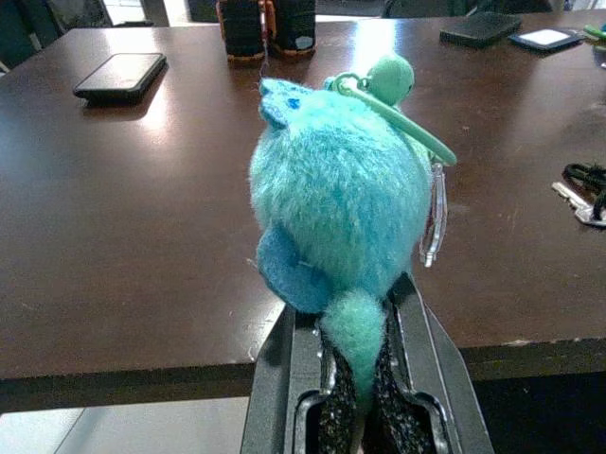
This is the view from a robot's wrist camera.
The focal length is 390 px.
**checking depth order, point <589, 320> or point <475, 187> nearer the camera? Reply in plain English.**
It's point <589, 320>.

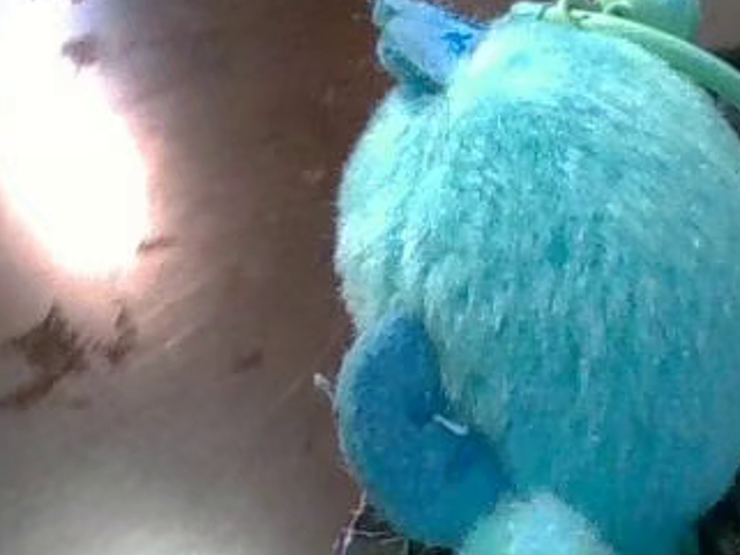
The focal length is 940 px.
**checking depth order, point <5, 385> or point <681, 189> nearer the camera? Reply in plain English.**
It's point <681, 189>.

